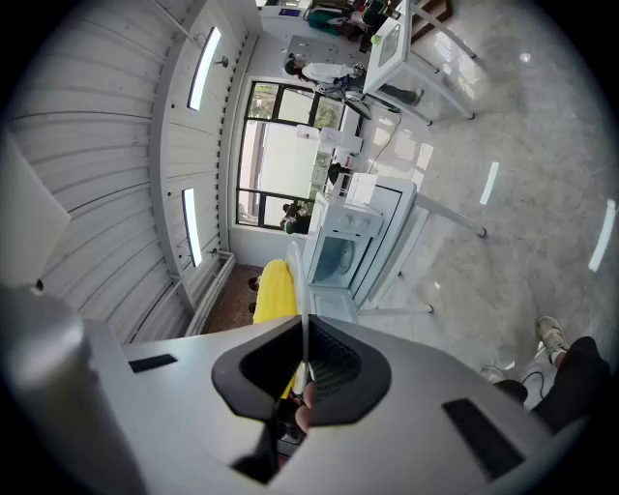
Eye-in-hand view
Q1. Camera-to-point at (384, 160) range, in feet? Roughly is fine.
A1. 6

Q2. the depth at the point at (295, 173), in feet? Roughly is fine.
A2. 11

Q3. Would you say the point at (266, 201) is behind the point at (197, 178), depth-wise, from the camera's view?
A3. Yes

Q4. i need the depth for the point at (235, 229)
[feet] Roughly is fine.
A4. 12

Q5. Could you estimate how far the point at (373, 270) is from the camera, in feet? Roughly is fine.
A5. 2

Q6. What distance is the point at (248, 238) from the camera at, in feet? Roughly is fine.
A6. 12

